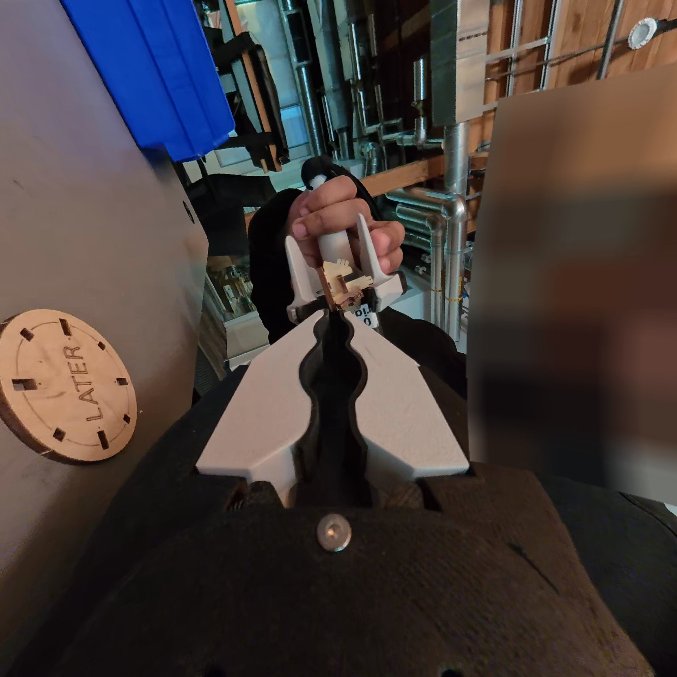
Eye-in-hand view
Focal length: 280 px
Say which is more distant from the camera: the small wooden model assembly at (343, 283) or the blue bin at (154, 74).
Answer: the blue bin
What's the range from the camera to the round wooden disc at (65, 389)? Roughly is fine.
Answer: 9 centimetres
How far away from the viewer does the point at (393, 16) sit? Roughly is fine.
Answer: 317 centimetres
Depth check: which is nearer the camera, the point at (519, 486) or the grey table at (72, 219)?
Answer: the point at (519, 486)
